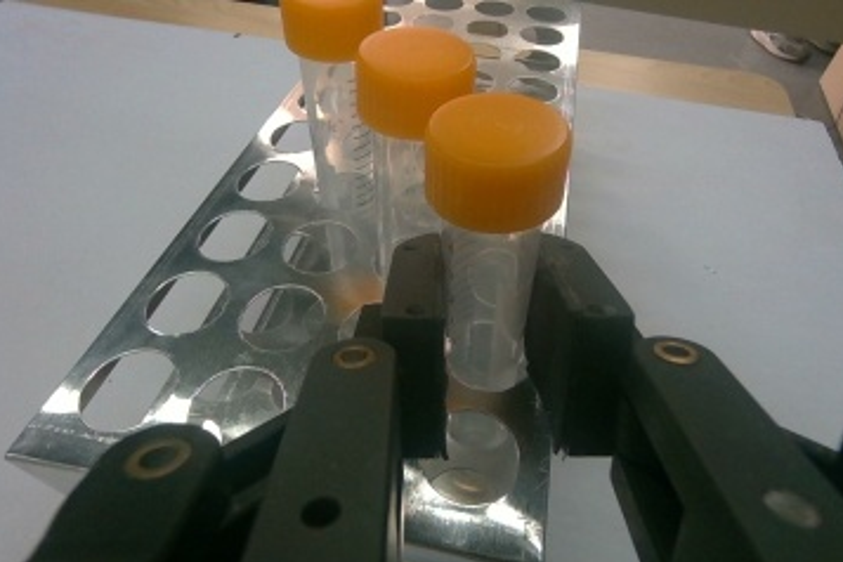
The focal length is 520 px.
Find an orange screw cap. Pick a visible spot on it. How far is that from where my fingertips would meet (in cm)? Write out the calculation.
Where the fingertips would meet: at (488, 313), depth ≈ 11.2 cm
Orange screw cap: at (492, 225), depth ≈ 6.6 cm
Forward = object depth − fingertip depth = 6.6 − 11.2 = -4.6 cm
Right of the fingertips ≈ -0.3 cm
Down from the fingertips ≈ -1.4 cm
Total distance = √(forward² + right² + down²) = √((-4.6)² + (-0.3)² + (-1.4)²) = 4.8 cm
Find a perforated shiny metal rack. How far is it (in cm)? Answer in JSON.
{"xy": [187, 343], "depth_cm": 11.2}
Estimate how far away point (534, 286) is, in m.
0.09
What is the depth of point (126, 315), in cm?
11.7
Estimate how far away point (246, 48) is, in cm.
35.7
